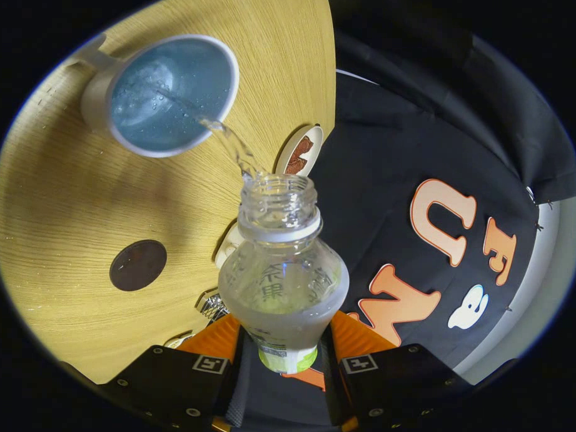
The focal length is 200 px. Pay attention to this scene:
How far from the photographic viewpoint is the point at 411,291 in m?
0.56

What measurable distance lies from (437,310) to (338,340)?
2.459 feet

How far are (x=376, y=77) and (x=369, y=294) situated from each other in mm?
1060

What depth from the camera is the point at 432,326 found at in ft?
1.68

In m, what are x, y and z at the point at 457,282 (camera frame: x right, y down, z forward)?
(0.639, 0.282, 0.532)

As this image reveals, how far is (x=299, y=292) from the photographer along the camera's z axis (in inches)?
3.12

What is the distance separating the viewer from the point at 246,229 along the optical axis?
8.0 cm

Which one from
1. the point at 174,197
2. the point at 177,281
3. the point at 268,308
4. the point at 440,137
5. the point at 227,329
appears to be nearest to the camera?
the point at 268,308

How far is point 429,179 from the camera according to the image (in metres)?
0.64

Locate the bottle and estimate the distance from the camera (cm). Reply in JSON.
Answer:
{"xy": [282, 282], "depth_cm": 8.0}

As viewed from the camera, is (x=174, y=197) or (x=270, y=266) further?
(x=174, y=197)

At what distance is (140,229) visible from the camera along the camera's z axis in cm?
23.1

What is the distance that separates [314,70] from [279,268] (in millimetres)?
469

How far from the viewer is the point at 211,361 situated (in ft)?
0.20

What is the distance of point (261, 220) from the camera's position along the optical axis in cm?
7.8

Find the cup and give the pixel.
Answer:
[166, 94]

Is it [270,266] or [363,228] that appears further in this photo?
[363,228]

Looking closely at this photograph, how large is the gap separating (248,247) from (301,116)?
0.43 meters

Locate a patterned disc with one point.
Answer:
(299,152)

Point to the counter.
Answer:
[69, 194]

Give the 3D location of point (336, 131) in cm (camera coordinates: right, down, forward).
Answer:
(19.3, -39.1, 74.7)
